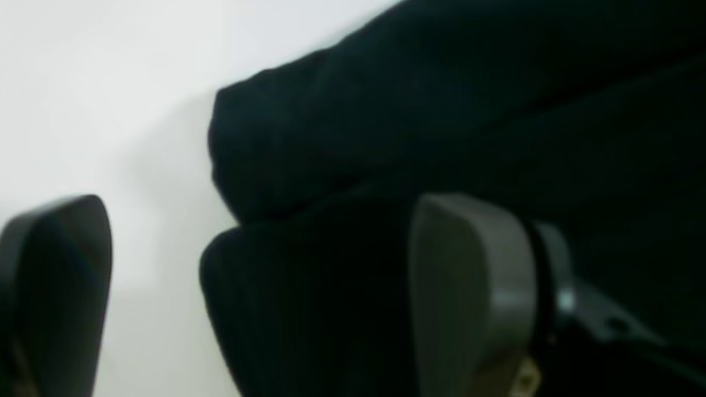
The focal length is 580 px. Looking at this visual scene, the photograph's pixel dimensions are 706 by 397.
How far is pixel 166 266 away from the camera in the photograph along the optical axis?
17.8 cm

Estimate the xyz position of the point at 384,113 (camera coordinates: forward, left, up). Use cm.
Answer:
(14.2, -0.7, 2.0)

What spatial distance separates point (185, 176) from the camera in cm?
17.0

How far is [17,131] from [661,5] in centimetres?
18.3

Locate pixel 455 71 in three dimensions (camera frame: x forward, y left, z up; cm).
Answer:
(13.9, -2.2, 2.8)

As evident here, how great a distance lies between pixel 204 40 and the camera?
0.161 meters

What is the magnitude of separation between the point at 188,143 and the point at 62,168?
0.164 ft

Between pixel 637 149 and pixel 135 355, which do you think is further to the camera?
pixel 135 355

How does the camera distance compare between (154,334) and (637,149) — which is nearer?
(637,149)

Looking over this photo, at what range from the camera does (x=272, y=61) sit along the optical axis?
0.157 meters

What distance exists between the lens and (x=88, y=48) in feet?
0.564

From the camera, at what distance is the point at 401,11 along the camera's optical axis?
0.141 m

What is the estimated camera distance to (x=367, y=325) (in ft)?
0.500

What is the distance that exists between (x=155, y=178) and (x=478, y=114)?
3.75 inches

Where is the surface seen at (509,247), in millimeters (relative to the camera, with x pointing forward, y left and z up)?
(78, -20, -7)

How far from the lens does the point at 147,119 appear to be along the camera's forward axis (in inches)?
6.71

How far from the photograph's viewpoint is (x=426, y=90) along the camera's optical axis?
0.140m

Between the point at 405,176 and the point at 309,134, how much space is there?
0.026m

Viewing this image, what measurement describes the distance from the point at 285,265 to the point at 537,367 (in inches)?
3.35

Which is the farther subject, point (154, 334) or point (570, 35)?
point (154, 334)
